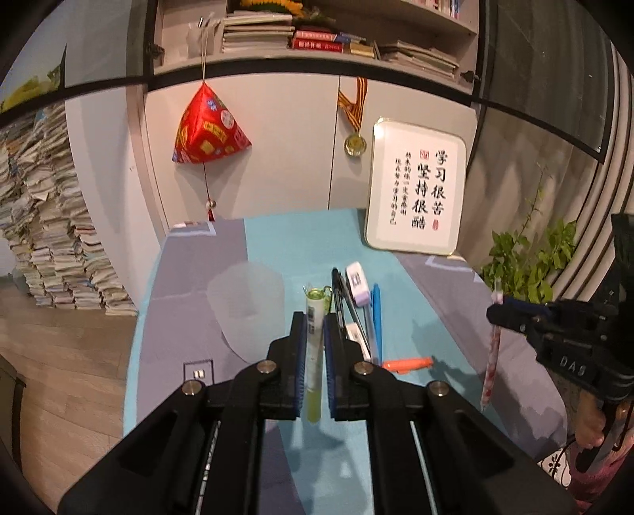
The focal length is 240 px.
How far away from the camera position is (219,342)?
27.2 cm

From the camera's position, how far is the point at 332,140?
621mm

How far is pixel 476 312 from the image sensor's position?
1.079ft

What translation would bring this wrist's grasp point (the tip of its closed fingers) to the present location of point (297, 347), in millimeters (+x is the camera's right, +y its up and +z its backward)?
(-8, -1, 38)

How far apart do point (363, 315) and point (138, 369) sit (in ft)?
1.028

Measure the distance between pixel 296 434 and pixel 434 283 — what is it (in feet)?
1.034

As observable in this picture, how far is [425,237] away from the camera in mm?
428

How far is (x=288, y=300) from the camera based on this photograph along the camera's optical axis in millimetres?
335

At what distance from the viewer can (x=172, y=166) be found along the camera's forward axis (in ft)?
1.811

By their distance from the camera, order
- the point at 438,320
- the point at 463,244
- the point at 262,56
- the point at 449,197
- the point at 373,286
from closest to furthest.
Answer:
the point at 438,320 < the point at 373,286 < the point at 449,197 < the point at 262,56 < the point at 463,244

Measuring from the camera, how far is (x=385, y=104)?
577mm

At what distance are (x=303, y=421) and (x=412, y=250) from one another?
13.70 inches

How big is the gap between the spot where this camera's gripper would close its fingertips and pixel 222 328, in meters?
0.135

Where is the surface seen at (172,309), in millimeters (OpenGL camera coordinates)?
(-211, -74, -300)

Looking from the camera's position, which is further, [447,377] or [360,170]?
[360,170]

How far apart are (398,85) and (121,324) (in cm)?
137.9

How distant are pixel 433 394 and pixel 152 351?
319 millimetres

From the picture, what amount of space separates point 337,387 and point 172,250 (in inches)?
17.05

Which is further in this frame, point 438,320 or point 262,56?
point 262,56

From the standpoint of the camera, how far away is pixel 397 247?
17.08 inches

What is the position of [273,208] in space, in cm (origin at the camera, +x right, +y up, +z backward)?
(-13.7, 15.3, -71.9)

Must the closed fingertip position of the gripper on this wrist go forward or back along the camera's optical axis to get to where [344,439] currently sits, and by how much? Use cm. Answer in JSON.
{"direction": "forward", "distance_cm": 6.4}

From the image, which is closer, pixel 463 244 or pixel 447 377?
pixel 447 377

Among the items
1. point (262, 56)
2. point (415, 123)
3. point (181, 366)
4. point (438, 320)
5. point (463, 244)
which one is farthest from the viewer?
point (463, 244)

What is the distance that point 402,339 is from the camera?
294mm

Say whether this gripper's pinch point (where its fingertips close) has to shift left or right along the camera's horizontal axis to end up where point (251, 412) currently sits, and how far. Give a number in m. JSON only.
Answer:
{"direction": "left", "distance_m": 0.018}

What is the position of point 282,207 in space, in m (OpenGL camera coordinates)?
(-0.110, 0.156, -0.726)
